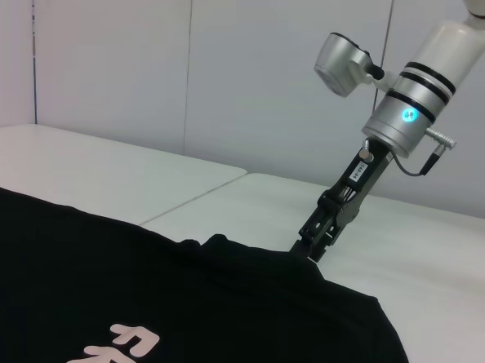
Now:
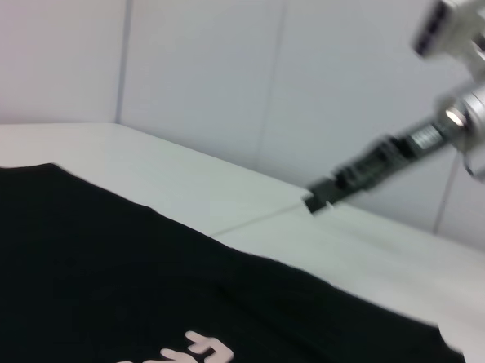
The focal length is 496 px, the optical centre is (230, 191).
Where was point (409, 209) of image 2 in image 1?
[334, 172]
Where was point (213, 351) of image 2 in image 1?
[139, 340]
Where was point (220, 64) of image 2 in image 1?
[133, 51]
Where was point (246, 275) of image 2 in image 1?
[174, 259]
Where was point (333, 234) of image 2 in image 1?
[262, 206]
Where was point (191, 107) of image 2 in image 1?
[109, 98]
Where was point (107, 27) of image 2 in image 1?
[8, 25]
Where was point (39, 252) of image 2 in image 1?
out of view
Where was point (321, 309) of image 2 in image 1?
[248, 281]
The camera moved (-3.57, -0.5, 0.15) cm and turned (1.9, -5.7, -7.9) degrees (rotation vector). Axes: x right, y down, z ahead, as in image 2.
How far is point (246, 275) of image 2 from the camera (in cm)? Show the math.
Same point in image 1: (174, 259)
Lens distortion: small
Without the rotation = (174, 259) rotated by (-1.9, 5.7, 7.9) degrees = (213, 270)
Shift in x = 213 − 246 = -33 px
Pixels from centre = 213 − 230 = -17 px
Depth = (focal length × move right − pixels from centre × move ahead) / shift = (496 × (-3.57) − (-17) × 0.15) / (-33) = (-1770.72 − (-2.55)) / (-33) = -1768.17 / (-33) = 53.6 cm
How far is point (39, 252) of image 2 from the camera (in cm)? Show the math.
Same point in image 1: out of view, so can't triangulate
Depth ≈ 50.3 cm
